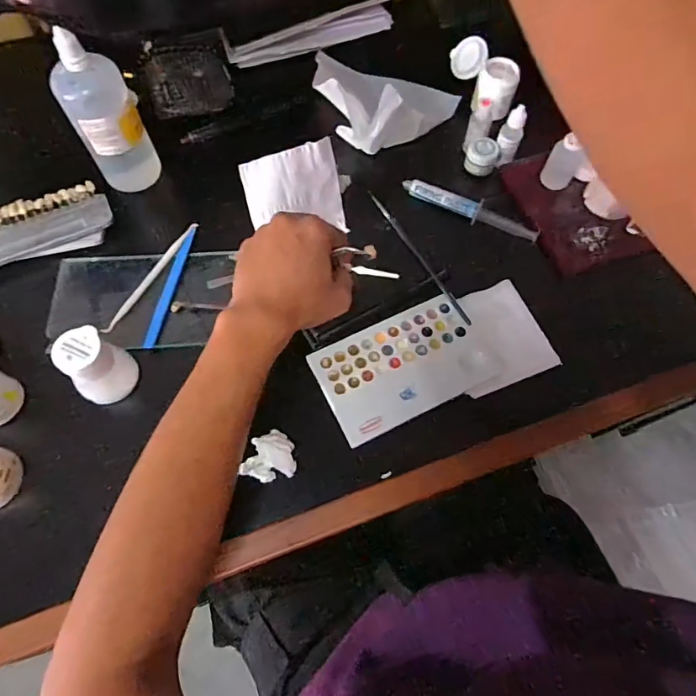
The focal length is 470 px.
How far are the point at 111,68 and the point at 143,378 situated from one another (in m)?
0.279

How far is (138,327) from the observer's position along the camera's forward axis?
1.424 feet

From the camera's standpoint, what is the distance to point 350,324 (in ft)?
1.464

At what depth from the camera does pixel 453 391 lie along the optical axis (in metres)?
0.424

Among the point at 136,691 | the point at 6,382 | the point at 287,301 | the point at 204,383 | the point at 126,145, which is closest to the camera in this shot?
the point at 136,691

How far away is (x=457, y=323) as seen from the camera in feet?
1.436

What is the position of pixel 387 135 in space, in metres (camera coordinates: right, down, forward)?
(0.046, -0.244, 0.544)

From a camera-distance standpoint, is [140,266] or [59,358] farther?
[140,266]

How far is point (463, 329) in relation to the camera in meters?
0.436

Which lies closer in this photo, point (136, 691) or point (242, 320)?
point (136, 691)

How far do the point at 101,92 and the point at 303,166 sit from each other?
18.8 centimetres

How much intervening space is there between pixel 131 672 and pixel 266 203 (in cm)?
37.2

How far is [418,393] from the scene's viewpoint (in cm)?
42.0

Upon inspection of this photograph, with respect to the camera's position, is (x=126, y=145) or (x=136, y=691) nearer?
(x=136, y=691)

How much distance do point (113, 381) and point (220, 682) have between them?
0.913 m

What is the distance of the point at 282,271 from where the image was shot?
364 mm

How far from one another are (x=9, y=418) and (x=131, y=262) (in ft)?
0.594

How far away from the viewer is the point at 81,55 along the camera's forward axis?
401 millimetres

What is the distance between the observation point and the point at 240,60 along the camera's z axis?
58.5 cm

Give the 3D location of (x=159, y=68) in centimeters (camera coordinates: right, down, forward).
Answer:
(-21.4, -31.7, 53.6)

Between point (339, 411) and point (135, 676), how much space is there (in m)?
0.224

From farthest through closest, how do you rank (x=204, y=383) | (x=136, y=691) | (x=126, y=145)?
(x=126, y=145), (x=204, y=383), (x=136, y=691)

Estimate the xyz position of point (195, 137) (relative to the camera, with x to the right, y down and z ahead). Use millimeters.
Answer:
(-174, -240, 539)
